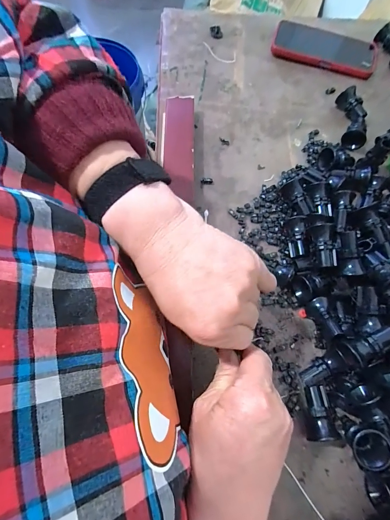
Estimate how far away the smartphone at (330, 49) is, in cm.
47.2
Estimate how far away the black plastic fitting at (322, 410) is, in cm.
26.9
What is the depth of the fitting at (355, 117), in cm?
40.9
